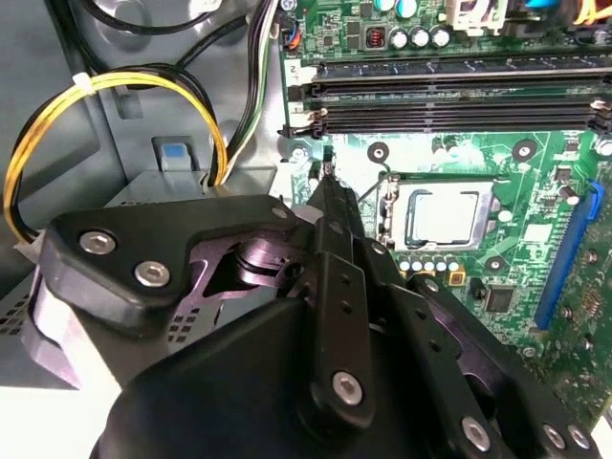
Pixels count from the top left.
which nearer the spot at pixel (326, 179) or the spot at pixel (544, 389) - the spot at pixel (544, 389)
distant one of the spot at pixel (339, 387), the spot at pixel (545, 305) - the spot at pixel (545, 305)
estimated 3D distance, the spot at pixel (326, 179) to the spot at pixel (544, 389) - 106 mm
